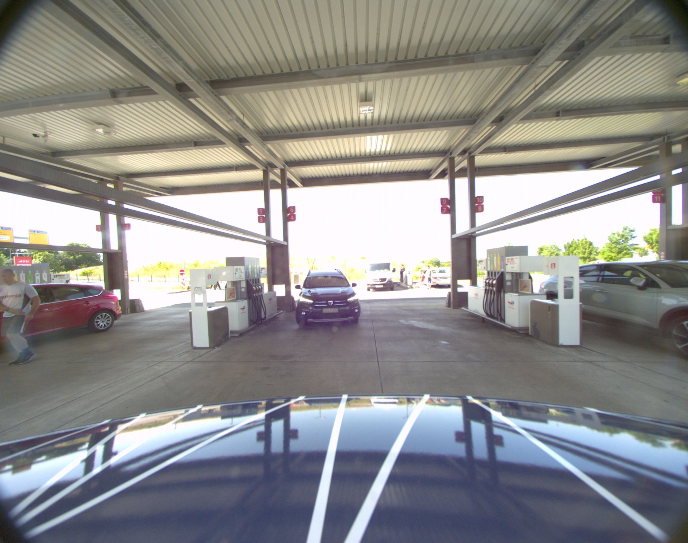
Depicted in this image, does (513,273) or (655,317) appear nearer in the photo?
(655,317)

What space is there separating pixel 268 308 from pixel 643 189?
7.93m

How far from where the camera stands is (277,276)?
9.52 m

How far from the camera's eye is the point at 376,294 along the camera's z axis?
54.1ft

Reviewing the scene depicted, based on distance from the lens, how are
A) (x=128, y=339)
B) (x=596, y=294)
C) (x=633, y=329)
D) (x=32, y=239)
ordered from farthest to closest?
1. (x=32, y=239)
2. (x=128, y=339)
3. (x=596, y=294)
4. (x=633, y=329)

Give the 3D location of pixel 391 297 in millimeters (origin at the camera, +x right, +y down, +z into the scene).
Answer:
(2748, 1382, 14375)

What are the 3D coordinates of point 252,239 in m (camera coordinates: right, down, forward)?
(-2.49, -0.93, 6.47)

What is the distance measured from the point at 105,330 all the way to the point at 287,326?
204 inches

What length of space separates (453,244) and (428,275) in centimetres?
907

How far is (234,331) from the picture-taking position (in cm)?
579

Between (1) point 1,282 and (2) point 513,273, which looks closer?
(2) point 513,273

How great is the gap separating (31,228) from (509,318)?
64266mm

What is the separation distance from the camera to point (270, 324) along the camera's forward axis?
785cm

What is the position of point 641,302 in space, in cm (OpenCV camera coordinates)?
(514, 49, 419)

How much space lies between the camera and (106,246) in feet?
32.8

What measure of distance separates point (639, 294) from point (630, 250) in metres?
36.5

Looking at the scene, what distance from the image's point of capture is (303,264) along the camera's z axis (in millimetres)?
53007

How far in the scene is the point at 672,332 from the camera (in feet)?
12.3

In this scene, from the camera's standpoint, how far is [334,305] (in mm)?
6263

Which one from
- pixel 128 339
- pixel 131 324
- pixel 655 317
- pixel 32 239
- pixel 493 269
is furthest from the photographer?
pixel 32 239

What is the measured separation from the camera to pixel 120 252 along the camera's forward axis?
32.4ft

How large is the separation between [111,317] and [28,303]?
3.09m
